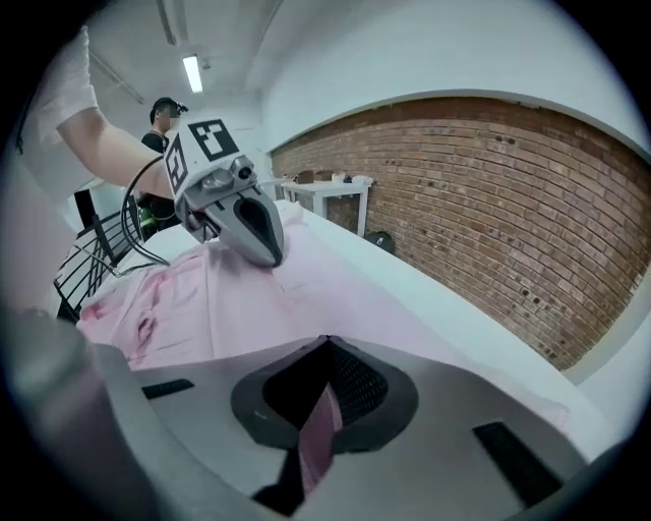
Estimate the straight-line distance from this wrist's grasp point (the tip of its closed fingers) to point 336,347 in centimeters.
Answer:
1.7

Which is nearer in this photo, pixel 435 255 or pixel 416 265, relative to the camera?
pixel 435 255

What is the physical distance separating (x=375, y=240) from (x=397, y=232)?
0.653ft

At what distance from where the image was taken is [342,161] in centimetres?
147.8

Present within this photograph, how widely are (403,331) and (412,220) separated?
118.5 cm

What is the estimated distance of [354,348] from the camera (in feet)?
0.286

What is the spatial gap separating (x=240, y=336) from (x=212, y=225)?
0.449ft

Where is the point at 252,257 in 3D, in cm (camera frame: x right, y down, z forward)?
(-9.1, -0.6, 17.3)

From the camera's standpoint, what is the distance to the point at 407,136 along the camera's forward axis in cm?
85.0

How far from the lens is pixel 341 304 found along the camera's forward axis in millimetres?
148

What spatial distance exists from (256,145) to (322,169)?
2788mm

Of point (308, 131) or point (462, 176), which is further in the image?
point (308, 131)

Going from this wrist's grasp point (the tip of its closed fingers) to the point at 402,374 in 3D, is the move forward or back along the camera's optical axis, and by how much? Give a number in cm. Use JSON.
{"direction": "back", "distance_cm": 5.2}

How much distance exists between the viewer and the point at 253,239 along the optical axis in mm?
169

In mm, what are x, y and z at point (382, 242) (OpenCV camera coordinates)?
(472, -174, 1292)

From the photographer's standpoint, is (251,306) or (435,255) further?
(435,255)

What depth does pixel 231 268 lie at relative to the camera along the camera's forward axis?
0.628 feet

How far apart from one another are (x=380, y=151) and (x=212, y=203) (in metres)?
1.386

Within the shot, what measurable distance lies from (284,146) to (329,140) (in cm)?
160.0

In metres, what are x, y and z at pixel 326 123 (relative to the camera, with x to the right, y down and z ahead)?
(-0.032, -1.554, 1.371)

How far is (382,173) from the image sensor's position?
3.762 feet

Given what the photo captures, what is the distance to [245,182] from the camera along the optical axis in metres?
0.171

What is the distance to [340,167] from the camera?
1.536 m

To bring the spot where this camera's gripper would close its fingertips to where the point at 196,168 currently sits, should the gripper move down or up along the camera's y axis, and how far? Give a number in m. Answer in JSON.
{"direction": "up", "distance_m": 0.142}

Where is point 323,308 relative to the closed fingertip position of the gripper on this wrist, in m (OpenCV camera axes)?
(0.002, -0.008, 0.039)

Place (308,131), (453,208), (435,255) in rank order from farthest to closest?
(308,131) > (435,255) > (453,208)

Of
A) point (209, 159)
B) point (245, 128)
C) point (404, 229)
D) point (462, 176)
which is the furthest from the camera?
point (245, 128)
